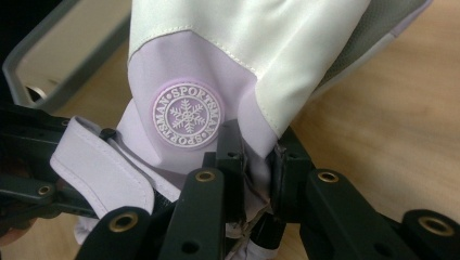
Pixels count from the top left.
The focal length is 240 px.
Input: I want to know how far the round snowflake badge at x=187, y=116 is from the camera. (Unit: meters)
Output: 0.094 meters
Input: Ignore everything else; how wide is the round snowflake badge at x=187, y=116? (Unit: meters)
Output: 0.026 meters
